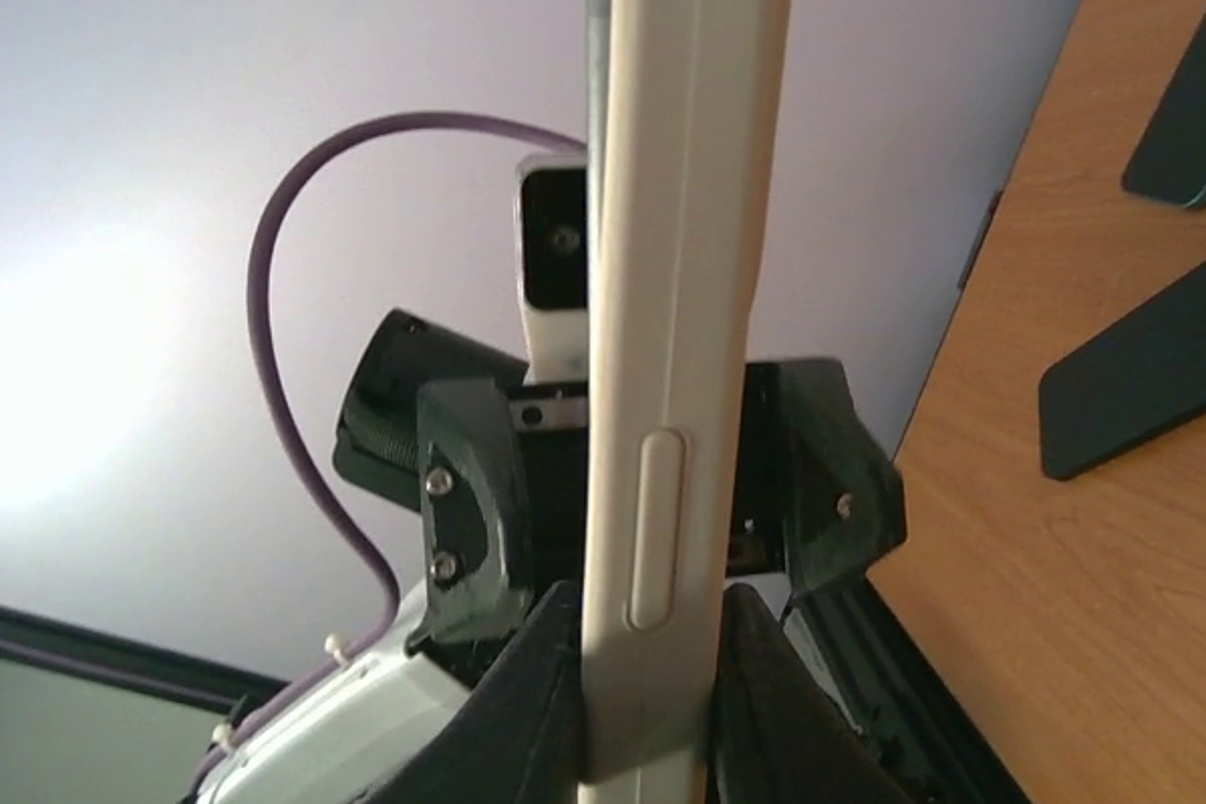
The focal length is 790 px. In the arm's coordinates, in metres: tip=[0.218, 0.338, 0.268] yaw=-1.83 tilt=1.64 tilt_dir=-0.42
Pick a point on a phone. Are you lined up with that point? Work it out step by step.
Phone: pixel (1204, 339)
Spot straight below the gripper: right of the image
Gap right in the image ≈ 0.047 m (measured parallel to the ground, though from here the point appears left of the landing spot)
Gap up in the image ≈ 0.255 m
Image right, in the arm's axes = (cos(yaw), sin(yaw)) = (cos(-1.83), sin(-1.83)) = (-0.256, -0.967)
Image up, in the arm's axes = (-sin(yaw), cos(yaw)) = (0.967, -0.256)
Move = gap right × image right + gap up × image up = 0.047 × (-0.256, -0.967) + 0.255 × (0.967, -0.256) = (0.235, -0.111) m
Target = tip + move = (0.218, 0.338) + (0.235, -0.111) = (0.453, 0.227) m
Distance to move = √(0.235² + (-0.111)²) = 0.260 m
Lined up (within 0.02 m)? 0.260 ≥ 0.02, so no
